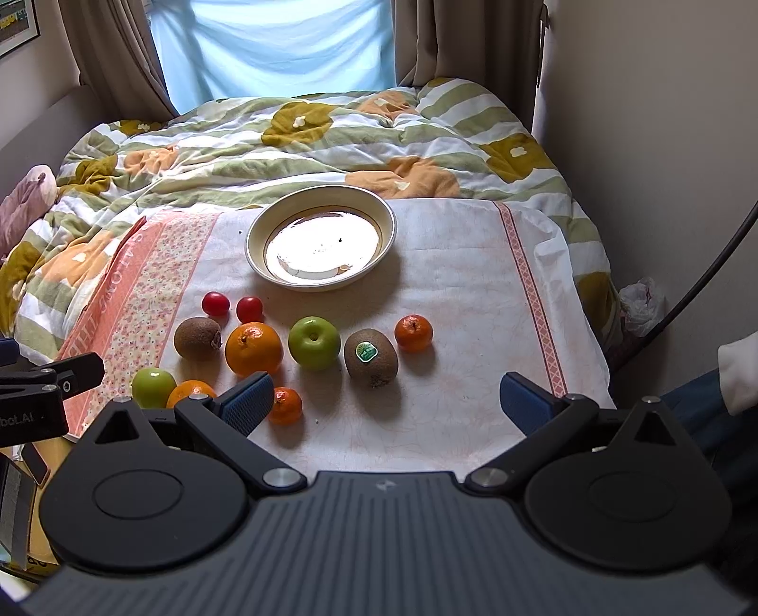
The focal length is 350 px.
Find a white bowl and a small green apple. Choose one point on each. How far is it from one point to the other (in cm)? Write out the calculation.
White bowl: at (340, 197), depth: about 51.1 cm
Small green apple: at (314, 343), depth: about 32.9 cm
Difference across the image: about 18.8 cm
Depth difference = 51.1 - 32.9 = 18.2 cm
Distance = sqrt(difference across the image^2 + depth difference^2) = sqrt(18.8^2 + 18.2^2) = 26.2 cm
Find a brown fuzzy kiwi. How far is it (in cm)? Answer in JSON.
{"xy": [198, 334], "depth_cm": 34.3}
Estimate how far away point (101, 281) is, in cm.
41.2
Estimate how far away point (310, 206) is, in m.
0.514
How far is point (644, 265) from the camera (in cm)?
75.4
